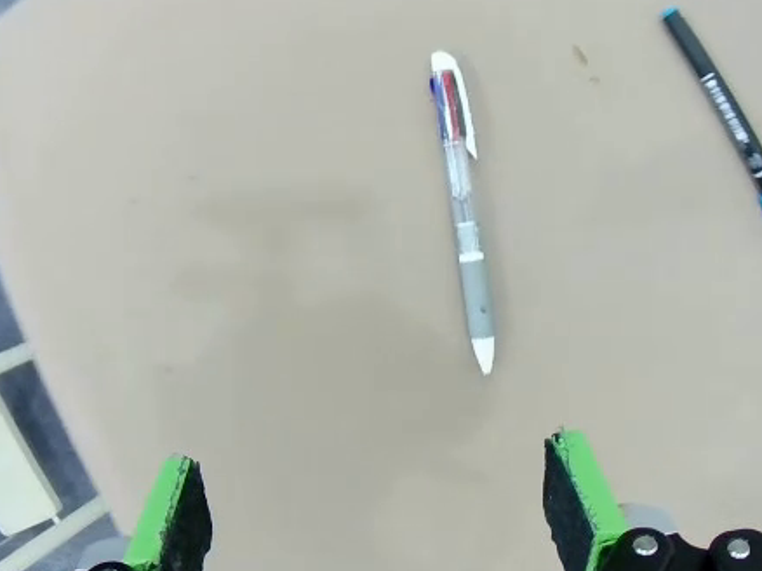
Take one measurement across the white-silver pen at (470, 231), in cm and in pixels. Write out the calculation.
True size ≈ 14.2 cm
Edge pixels: (443, 52), (492, 369)
Apparent size = sqrt((492 - 443)^2 + (369 - 52)^2) = 321 px
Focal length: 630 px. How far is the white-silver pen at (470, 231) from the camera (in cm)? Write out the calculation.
Distance from the camera = focal length * true size / apparent size = 630 * 14.2 / 321 = 27.9 cm
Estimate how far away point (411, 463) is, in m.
0.294
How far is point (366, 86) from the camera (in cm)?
27.6
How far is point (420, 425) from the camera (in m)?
0.291
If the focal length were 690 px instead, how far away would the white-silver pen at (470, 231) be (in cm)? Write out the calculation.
Distance from the camera = focal length * true size / apparent size = 690 * 14.2 / 321 = 30.5 cm
